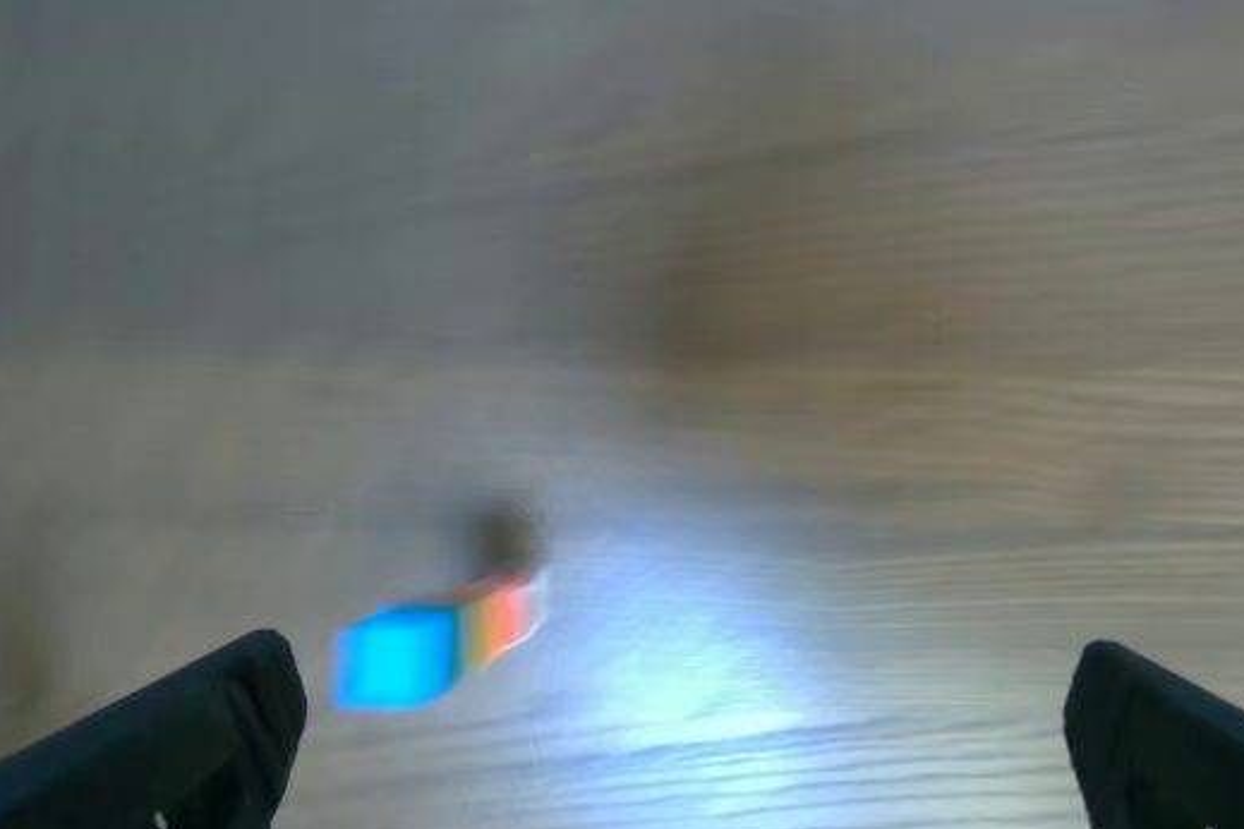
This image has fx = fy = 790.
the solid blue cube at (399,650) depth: 0.250 metres
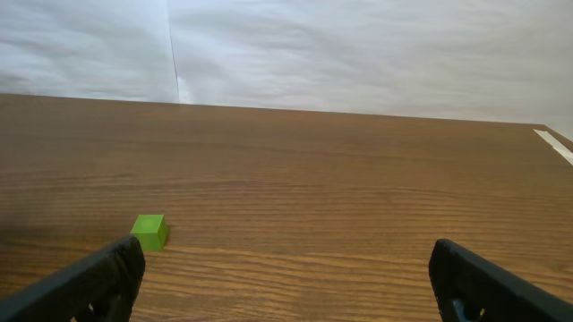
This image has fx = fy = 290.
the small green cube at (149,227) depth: 0.294 metres
